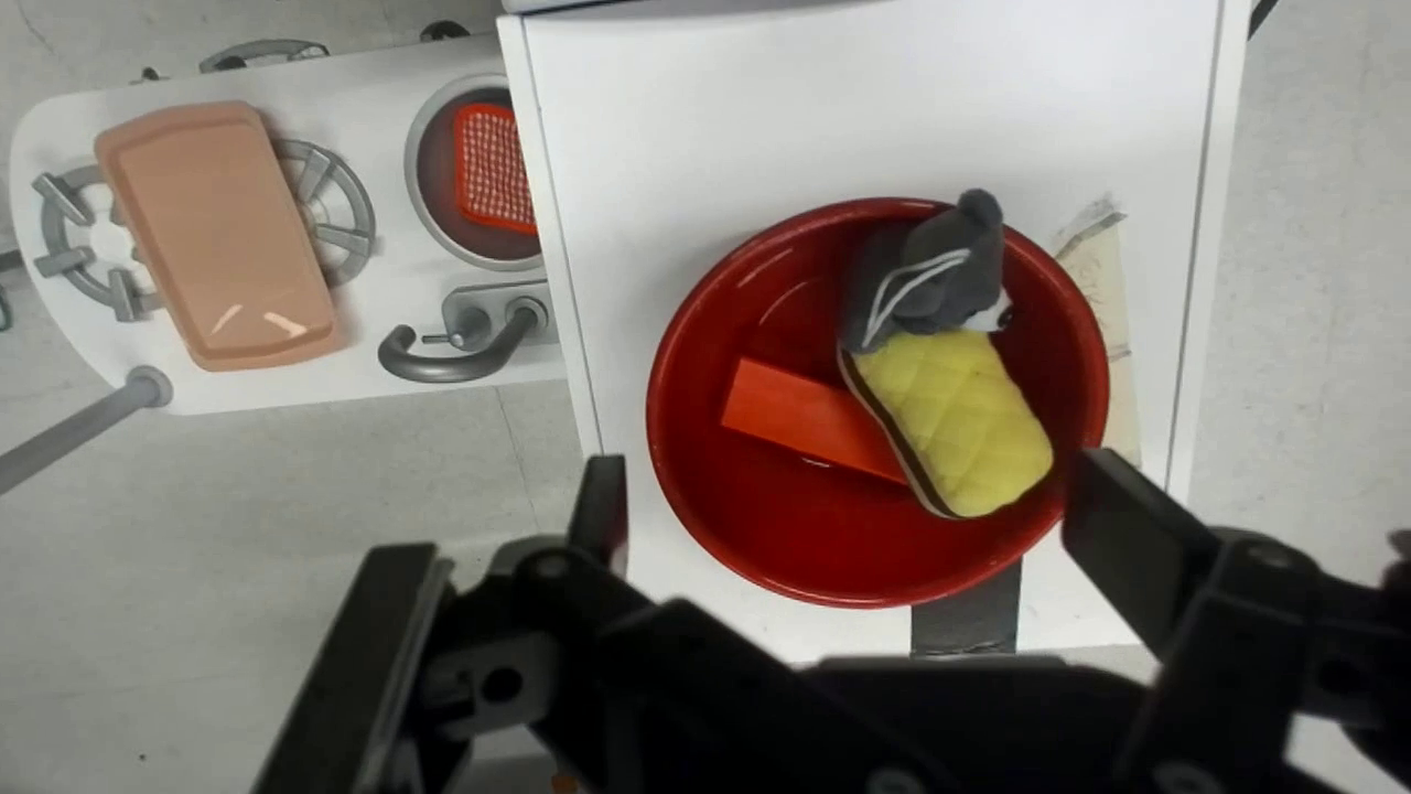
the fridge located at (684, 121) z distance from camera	30.1 centimeters
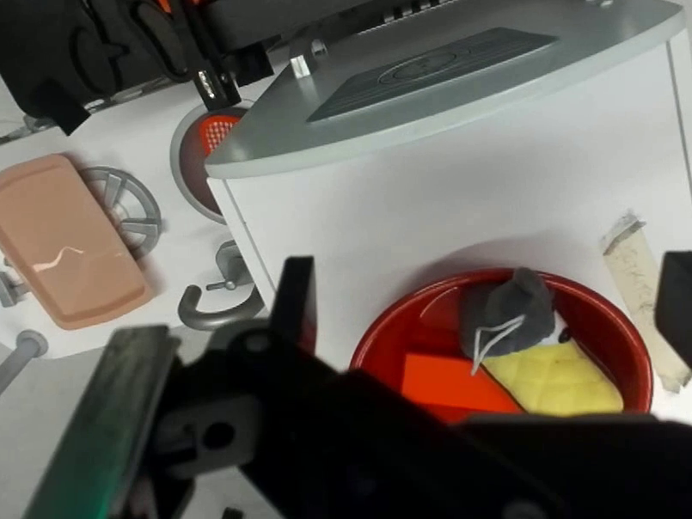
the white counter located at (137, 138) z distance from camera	75.8 centimeters
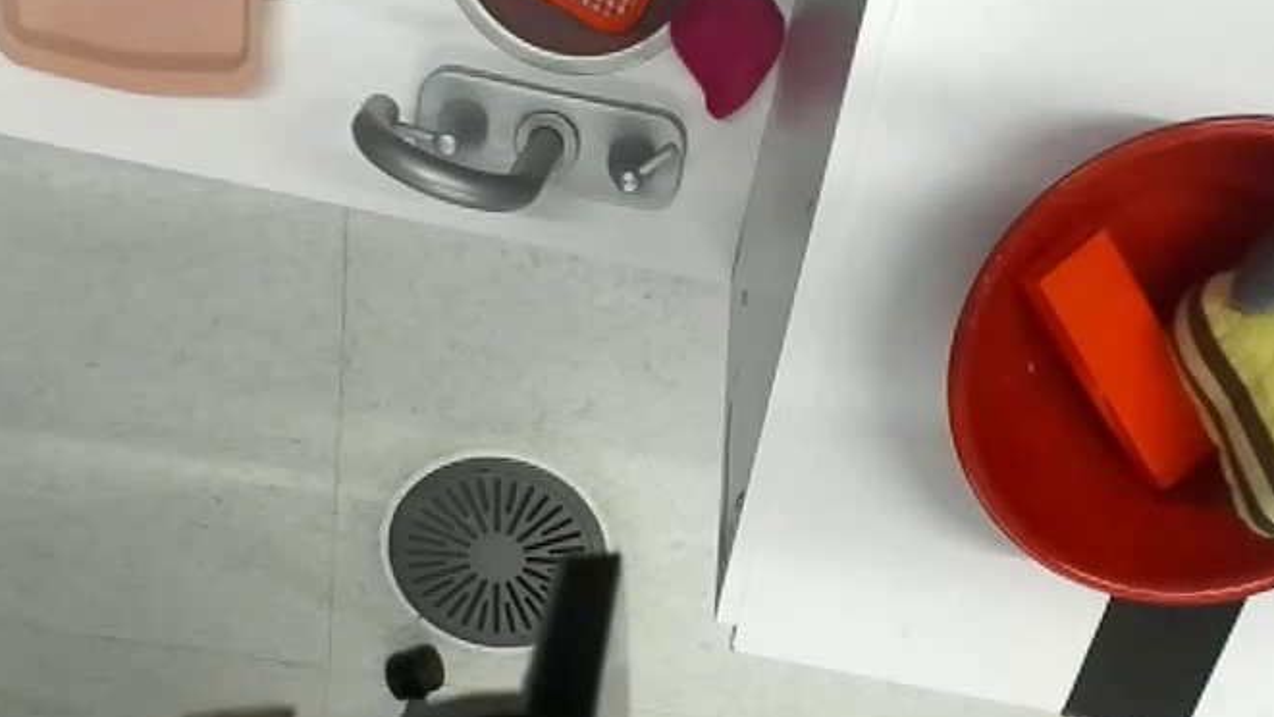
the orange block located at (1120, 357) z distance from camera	46.3 centimeters
